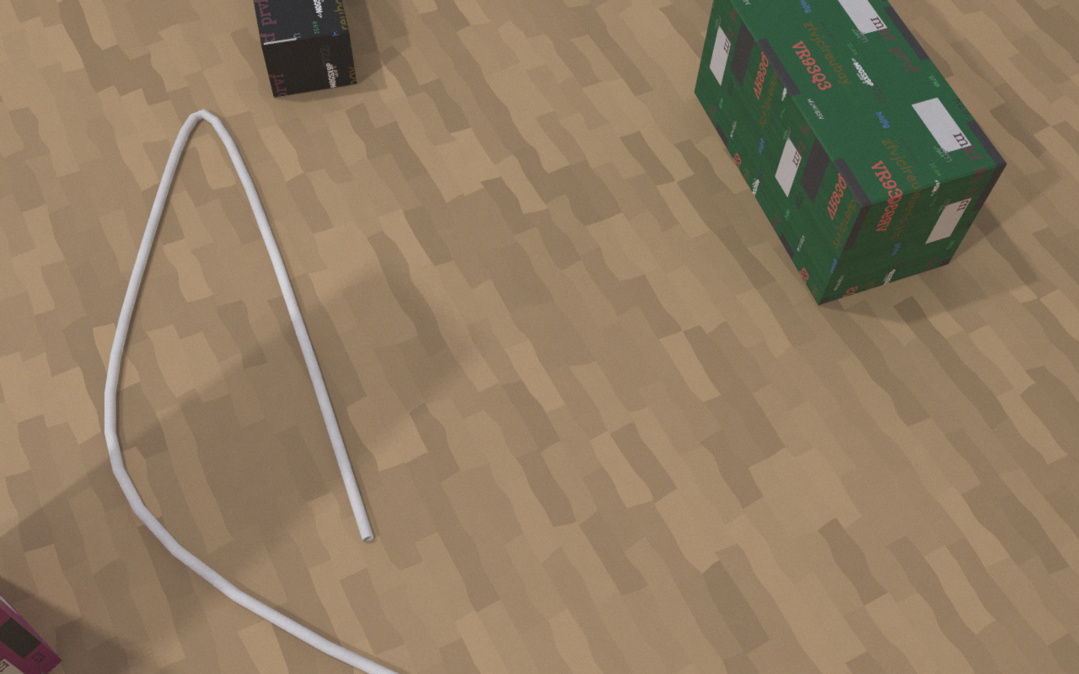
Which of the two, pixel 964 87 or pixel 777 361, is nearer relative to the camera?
pixel 777 361

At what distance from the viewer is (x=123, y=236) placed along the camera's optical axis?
53.8 centimetres

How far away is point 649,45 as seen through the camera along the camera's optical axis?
61.1cm

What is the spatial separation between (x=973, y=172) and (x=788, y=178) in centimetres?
8.0

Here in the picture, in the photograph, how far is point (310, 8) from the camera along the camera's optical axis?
0.566 meters

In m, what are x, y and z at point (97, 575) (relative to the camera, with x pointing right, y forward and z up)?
(-0.173, 0.455, -0.093)

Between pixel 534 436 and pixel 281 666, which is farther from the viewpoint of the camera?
pixel 534 436

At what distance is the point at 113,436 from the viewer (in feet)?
1.579

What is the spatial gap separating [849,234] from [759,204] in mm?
83

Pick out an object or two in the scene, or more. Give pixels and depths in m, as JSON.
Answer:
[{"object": "box", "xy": [845, 137], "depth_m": 0.484}]

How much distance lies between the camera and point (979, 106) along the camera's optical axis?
59.6cm

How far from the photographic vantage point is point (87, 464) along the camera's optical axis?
1.572 ft

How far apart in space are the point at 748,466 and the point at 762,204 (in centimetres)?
13.7

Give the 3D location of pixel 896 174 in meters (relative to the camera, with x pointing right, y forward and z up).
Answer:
(0.146, 0.475, 0.066)

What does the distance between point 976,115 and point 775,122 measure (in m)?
0.142

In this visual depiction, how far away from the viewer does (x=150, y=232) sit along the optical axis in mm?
535

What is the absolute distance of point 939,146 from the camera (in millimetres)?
483

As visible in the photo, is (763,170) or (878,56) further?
(763,170)
